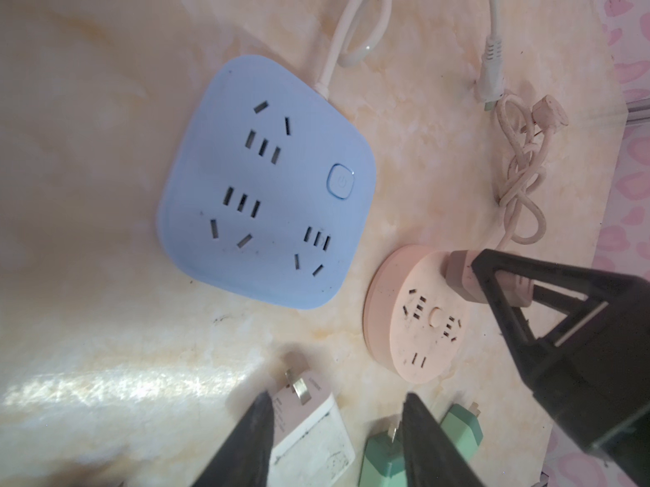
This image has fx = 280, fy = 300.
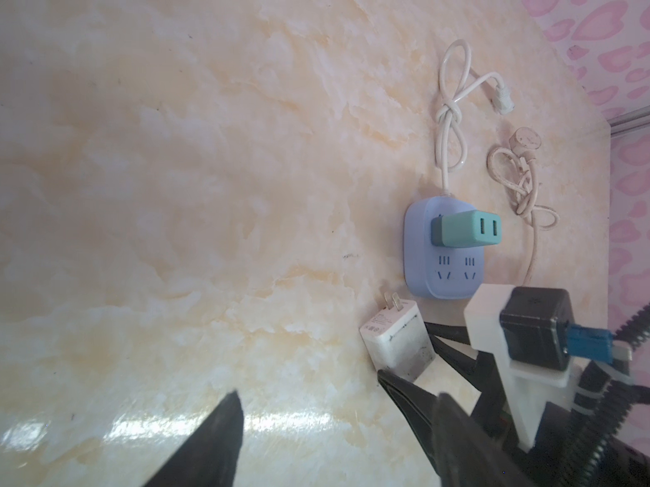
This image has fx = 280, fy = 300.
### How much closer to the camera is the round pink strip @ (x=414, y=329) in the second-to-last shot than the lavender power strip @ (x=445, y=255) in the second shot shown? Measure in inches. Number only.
3

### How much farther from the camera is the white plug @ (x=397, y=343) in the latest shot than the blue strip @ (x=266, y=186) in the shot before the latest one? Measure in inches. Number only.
4

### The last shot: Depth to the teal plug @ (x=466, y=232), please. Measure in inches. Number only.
9

